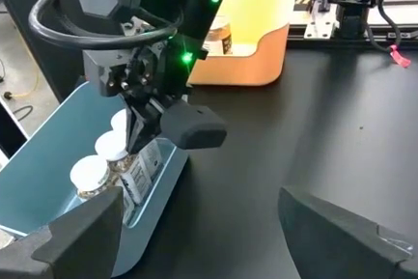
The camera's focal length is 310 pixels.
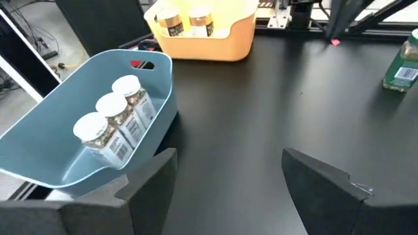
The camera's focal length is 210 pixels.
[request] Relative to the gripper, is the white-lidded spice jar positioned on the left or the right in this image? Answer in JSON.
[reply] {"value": "left"}
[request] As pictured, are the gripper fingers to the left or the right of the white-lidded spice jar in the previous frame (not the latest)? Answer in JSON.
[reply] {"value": "right"}
